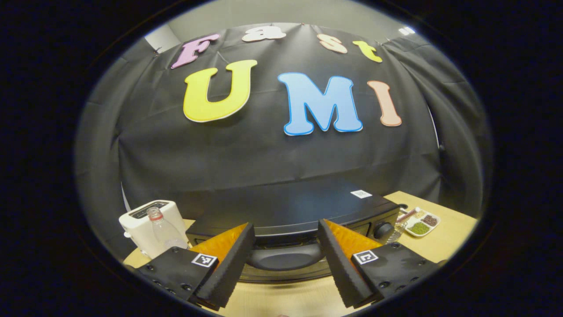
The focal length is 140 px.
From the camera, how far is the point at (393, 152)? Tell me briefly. 565 millimeters, roughly.
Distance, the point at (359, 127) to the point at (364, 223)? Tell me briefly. About 514 millimeters apart.
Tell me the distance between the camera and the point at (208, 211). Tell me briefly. 234 millimeters from the camera.
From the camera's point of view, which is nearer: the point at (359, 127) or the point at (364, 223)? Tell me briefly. The point at (364, 223) is the nearer one.
